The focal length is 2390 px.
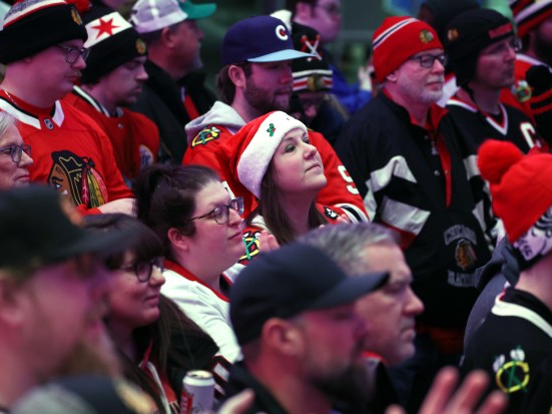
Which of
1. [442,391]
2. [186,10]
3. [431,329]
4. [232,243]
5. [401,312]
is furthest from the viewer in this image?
[186,10]

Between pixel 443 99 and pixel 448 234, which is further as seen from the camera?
pixel 443 99

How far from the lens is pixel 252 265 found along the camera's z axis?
7270 millimetres

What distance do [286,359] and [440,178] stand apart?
25.3 ft

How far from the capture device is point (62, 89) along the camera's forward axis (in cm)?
1186

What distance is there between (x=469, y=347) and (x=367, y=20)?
18.9 meters

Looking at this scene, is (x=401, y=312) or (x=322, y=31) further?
(x=322, y=31)

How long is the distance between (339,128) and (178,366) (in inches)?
296

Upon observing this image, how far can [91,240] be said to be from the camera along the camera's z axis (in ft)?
20.1

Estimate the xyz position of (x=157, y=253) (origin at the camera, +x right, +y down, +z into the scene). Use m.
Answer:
(-0.46, 0.18, 9.38)

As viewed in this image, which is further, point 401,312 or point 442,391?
point 401,312

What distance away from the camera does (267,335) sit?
7008mm

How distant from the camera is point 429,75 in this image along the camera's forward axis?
49.0ft

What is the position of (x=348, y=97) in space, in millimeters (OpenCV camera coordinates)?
(574, -869, 19029)

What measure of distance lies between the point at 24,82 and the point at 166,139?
3973mm

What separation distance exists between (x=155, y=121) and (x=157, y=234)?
509cm

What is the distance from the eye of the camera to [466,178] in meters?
14.9

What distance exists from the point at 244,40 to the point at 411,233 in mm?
1505

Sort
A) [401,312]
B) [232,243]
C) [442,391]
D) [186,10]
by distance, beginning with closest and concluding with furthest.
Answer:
[442,391]
[401,312]
[232,243]
[186,10]

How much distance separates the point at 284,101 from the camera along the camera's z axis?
553 inches

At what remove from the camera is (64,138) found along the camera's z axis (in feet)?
39.0

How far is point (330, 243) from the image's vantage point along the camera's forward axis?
7.99 m

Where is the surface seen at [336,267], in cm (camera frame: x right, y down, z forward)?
(18, 18, 717)
